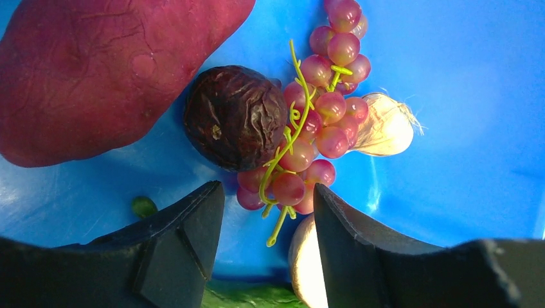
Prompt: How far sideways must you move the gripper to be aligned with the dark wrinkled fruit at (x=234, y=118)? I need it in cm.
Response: 1.2 to the left

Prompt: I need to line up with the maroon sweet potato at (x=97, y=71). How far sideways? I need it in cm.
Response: 4.6 to the left

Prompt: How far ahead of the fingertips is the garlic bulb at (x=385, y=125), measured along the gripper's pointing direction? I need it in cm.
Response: 5.4

